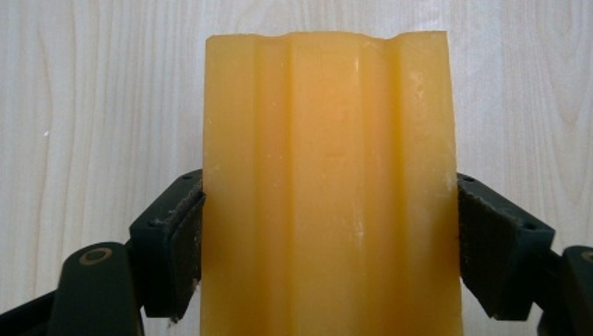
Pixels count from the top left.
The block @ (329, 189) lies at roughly 7.7 centimetres from the camera.
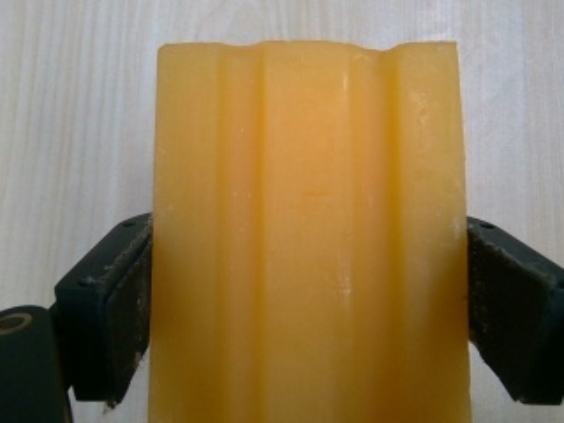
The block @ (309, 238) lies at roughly 7.6 centimetres from the camera.
